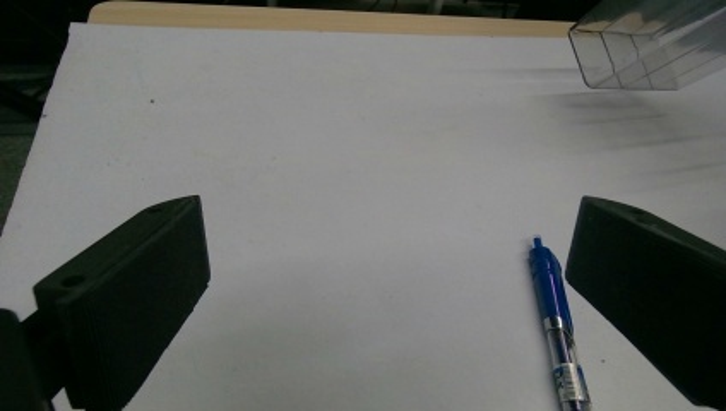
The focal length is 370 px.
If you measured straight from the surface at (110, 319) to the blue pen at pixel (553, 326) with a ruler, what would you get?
187 mm
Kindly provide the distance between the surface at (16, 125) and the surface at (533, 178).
1315 mm
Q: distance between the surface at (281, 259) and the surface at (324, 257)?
22 mm
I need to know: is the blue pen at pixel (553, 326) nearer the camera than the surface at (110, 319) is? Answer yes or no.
No
